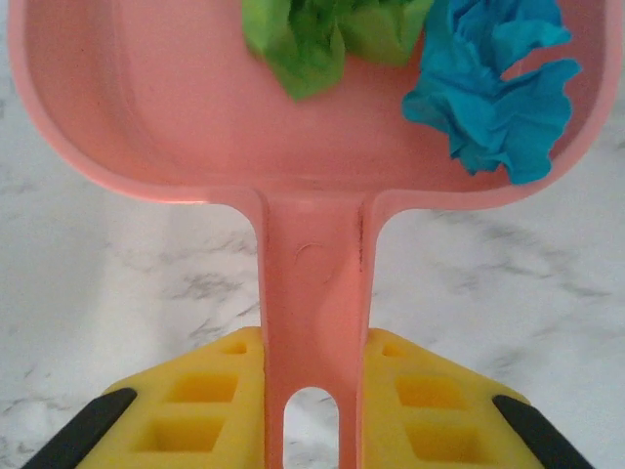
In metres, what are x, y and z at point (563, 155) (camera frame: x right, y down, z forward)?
(0.055, -0.017, 0.083)

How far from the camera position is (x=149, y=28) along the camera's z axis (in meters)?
0.115

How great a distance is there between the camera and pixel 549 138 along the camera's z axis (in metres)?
0.080

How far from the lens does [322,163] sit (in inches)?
4.58

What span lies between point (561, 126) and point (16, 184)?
0.257 metres

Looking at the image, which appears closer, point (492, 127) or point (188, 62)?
point (492, 127)

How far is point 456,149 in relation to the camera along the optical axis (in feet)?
0.313

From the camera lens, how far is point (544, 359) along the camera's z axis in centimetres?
22.7

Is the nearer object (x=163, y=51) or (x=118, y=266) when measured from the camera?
(x=163, y=51)

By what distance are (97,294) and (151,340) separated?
1.55 inches

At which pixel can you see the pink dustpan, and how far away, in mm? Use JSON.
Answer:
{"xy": [146, 117], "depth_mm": 116}

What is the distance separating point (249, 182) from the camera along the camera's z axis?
0.380 ft

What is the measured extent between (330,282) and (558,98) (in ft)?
0.209

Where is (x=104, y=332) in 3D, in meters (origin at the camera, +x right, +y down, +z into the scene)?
(-0.112, 0.054, 0.205)

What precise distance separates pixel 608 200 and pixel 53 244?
34.4cm

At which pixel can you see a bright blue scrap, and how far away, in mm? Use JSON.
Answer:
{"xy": [493, 98], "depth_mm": 91}

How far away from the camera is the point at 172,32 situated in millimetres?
115

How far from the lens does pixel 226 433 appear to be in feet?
0.187

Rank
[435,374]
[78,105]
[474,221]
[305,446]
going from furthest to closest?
[474,221]
[305,446]
[78,105]
[435,374]
